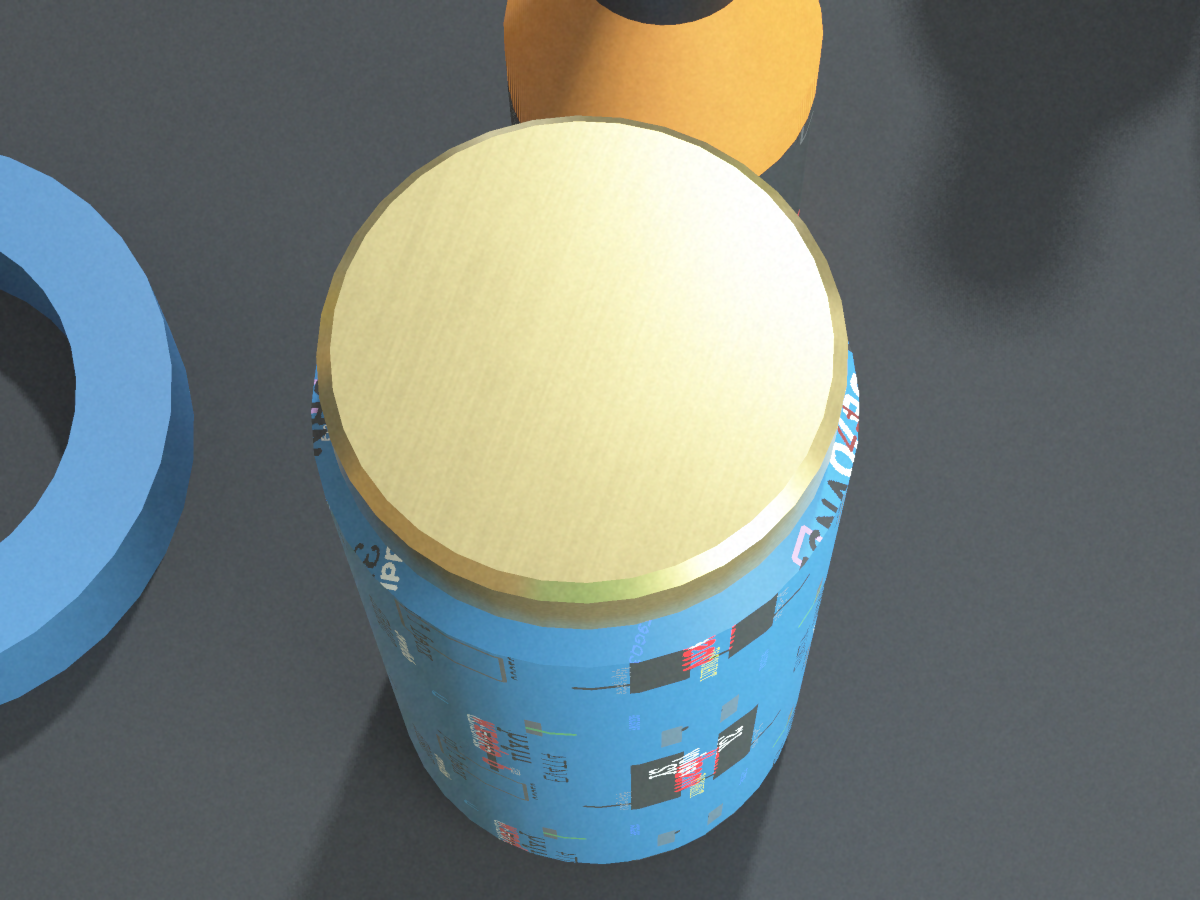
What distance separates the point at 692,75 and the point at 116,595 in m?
0.151

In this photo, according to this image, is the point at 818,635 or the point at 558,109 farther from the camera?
the point at 818,635

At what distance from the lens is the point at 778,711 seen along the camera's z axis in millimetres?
388

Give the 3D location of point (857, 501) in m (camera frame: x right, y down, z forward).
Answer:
(0.049, 0.010, 0.458)

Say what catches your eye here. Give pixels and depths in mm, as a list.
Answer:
- jar (588, 474): 298 mm

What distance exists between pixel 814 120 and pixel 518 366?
0.201 metres

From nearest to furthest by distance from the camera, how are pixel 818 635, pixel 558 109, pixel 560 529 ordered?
pixel 560 529, pixel 558 109, pixel 818 635

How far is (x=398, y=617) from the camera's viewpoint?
0.324 m

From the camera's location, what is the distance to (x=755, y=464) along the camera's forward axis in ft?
0.978

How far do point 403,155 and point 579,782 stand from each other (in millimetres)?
166

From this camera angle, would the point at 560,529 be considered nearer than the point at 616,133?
Yes

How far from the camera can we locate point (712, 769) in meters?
0.383

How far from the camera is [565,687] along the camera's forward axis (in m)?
0.319

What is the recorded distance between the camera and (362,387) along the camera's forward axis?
303 millimetres

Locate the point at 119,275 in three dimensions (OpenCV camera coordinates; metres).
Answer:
(-0.091, -0.033, 0.451)

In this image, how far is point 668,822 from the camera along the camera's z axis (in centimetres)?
40.5

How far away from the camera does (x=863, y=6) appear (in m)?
0.498

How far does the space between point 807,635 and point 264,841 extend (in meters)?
0.123
